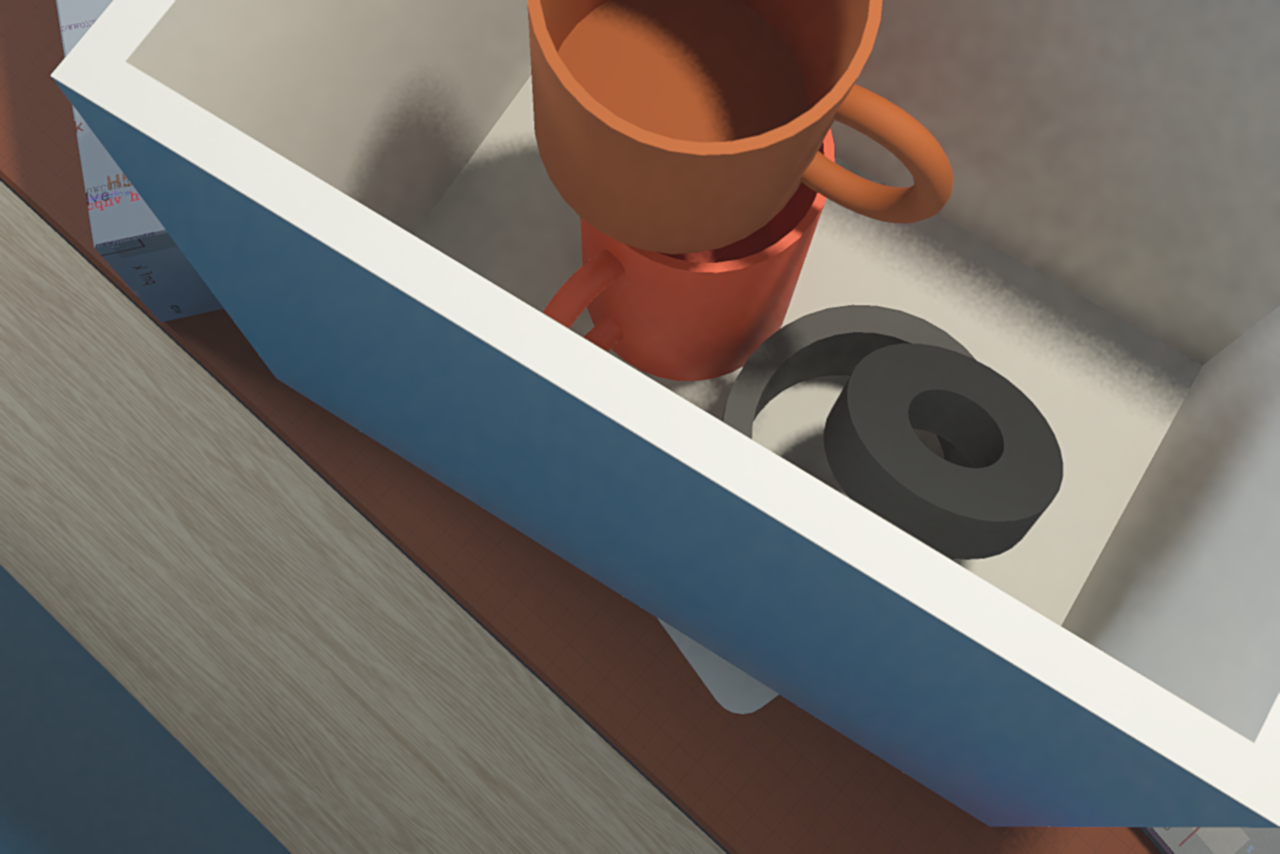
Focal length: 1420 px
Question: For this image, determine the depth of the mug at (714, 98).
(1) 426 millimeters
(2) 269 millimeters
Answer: (1)

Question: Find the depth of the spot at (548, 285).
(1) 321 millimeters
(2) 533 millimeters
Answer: (2)

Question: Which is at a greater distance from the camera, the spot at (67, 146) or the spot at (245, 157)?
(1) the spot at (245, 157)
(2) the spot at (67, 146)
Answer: (2)

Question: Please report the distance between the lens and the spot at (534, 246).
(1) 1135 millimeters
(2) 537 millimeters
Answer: (2)

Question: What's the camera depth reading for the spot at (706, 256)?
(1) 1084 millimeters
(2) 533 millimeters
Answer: (2)

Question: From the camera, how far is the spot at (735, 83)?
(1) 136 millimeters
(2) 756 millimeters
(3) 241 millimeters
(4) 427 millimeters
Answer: (4)

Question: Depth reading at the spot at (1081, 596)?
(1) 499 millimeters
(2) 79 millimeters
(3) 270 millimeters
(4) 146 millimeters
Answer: (1)

